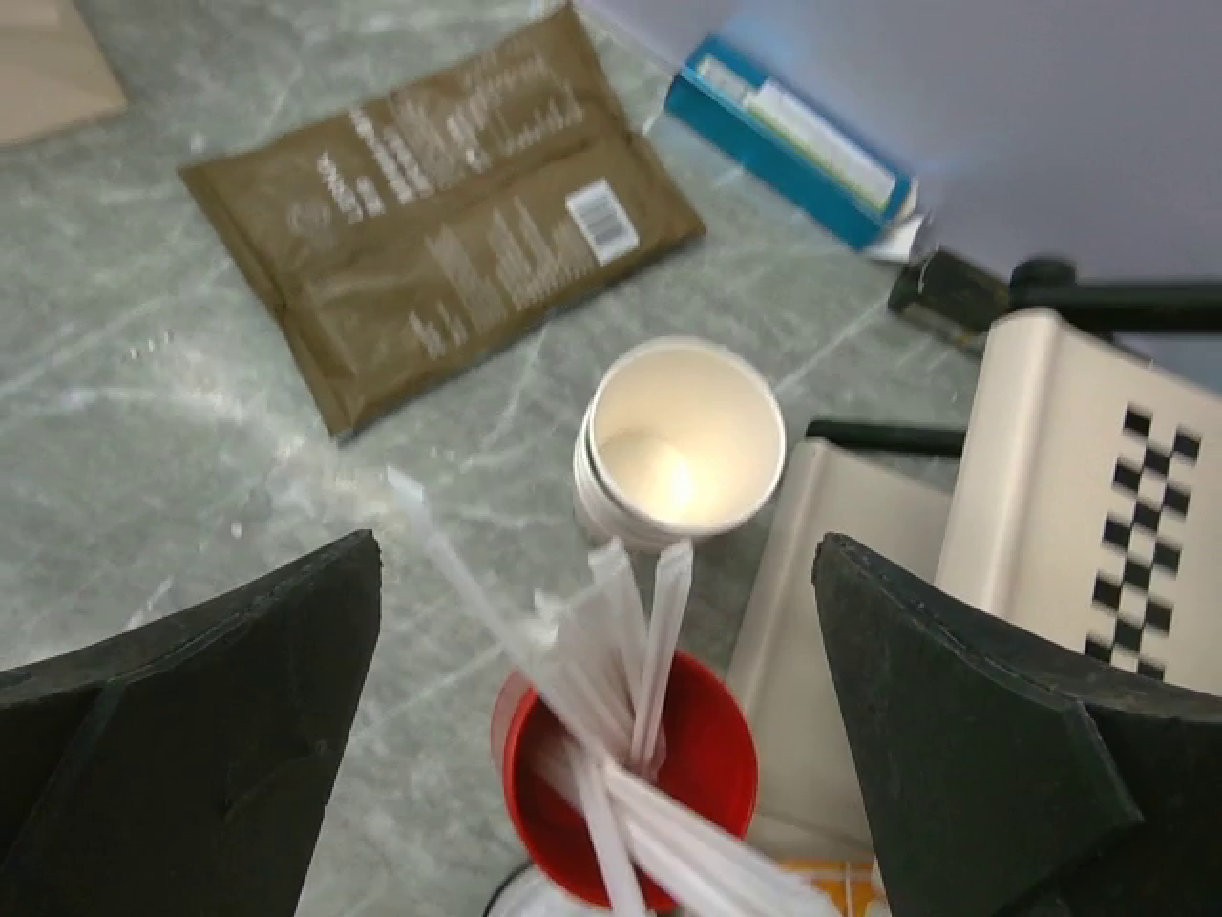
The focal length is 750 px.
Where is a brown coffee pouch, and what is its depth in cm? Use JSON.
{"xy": [384, 325], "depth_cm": 45.9}
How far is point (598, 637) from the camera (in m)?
0.281
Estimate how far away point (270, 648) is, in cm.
10.2
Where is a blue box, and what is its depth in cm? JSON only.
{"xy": [774, 132], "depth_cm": 53.8}
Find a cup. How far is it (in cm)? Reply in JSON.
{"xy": [711, 768], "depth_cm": 34.2}
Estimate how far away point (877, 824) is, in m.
0.114
